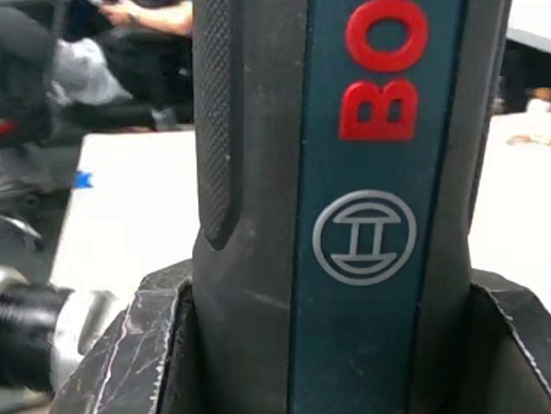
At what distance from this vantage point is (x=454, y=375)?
0.08 m

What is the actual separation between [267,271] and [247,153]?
0.01 m

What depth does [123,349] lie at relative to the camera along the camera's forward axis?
66 mm

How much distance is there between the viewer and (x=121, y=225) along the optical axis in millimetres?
549

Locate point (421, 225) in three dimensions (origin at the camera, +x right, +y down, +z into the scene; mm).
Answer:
(17, 2, 64)

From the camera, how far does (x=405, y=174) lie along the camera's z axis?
6.2 cm

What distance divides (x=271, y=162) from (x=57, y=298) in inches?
10.44

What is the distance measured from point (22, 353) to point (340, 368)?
25.5 cm

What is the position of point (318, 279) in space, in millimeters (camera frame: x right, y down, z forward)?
(5, 8, 65)

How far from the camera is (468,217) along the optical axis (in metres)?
0.07

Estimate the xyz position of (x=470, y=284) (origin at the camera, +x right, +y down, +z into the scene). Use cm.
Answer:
(2.8, 1.1, 8.0)

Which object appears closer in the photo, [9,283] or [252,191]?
[252,191]

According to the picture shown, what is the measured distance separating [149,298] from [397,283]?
32 millimetres

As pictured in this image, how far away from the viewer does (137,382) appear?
0.202 ft

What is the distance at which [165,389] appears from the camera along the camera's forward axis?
61mm

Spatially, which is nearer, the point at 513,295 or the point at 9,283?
the point at 513,295

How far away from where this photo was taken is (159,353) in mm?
65

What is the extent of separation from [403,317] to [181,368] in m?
0.03

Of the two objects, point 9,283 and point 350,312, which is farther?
point 9,283

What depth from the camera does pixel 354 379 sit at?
7.1cm

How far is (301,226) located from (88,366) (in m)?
0.03
